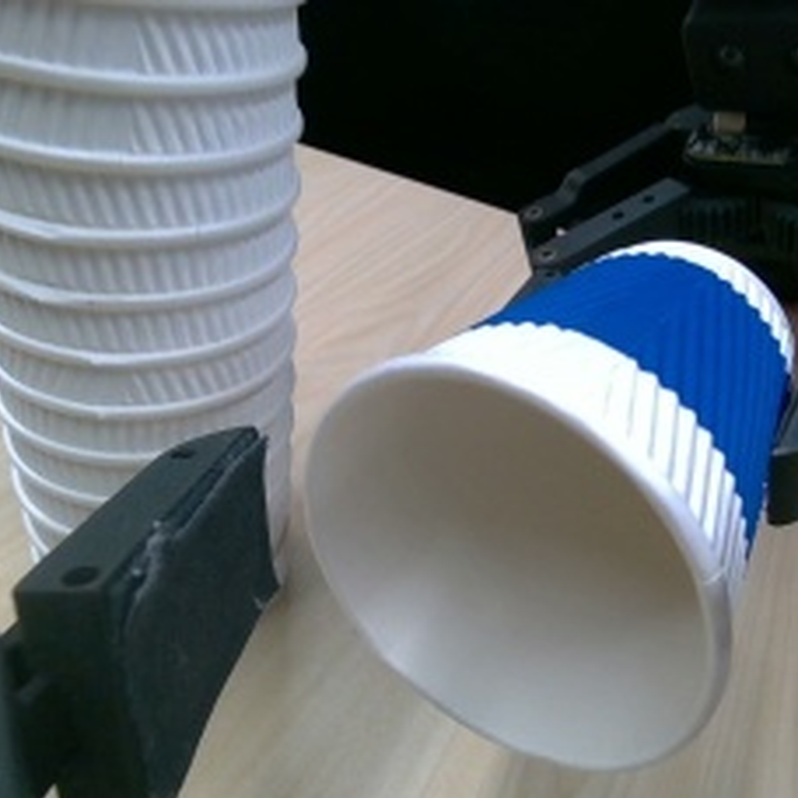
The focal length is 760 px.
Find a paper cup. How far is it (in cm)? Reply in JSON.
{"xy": [537, 460], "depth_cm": 12.0}
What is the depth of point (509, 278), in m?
0.491
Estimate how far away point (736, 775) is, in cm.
23.4
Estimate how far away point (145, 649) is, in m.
0.068
